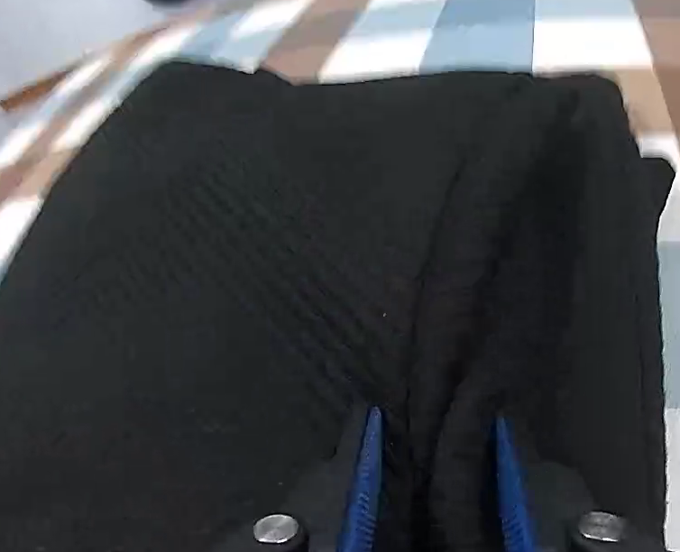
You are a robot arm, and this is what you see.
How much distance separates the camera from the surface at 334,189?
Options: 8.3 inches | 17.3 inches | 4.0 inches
8.3 inches
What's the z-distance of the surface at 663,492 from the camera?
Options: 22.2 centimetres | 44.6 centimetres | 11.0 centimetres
11.0 centimetres
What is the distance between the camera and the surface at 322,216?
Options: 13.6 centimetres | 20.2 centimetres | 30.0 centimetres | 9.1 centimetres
20.2 centimetres
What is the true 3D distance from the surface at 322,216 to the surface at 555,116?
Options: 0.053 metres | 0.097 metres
0.097 metres
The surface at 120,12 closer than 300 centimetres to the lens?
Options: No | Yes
Yes
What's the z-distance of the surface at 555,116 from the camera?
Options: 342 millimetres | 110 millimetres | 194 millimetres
194 millimetres
